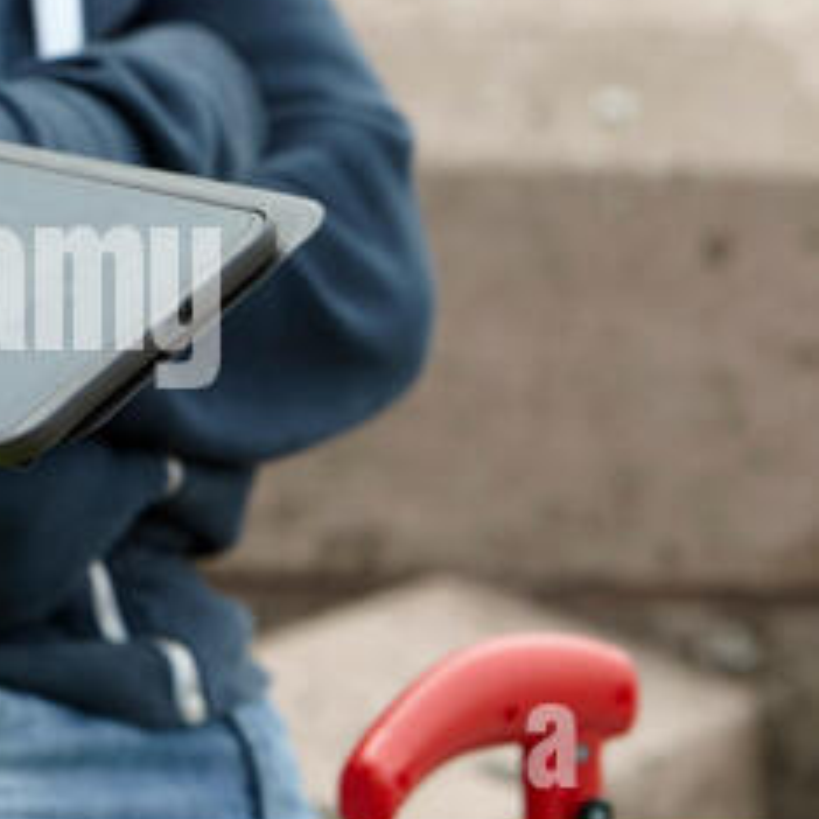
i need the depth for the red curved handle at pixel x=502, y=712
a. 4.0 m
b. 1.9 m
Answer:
b
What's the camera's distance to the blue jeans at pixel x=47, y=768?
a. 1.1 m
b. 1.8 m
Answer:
b
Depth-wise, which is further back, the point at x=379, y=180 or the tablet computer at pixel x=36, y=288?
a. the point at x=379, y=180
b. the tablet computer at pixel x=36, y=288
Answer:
a
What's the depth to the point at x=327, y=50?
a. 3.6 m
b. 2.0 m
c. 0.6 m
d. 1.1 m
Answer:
b
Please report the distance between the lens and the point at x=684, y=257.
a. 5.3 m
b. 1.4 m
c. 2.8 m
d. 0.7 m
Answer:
c
